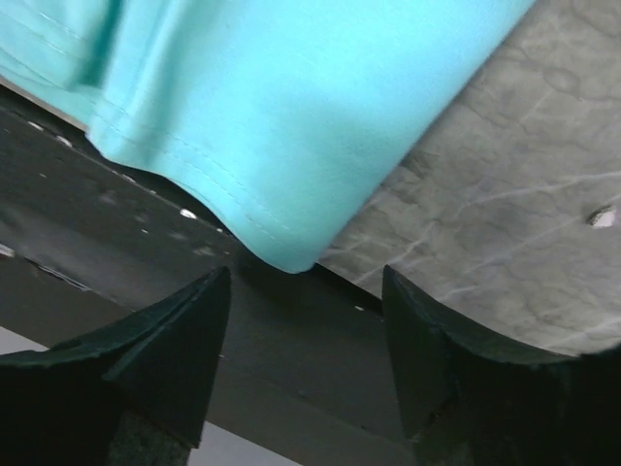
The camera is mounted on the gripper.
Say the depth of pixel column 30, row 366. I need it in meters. That's 0.049 m.
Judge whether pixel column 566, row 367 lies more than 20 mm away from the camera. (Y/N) Y.
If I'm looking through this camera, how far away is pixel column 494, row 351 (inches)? Close to 2.8 in.
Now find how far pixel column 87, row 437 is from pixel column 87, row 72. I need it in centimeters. Roughly 10.7 cm.
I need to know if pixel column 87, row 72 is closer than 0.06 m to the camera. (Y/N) N.
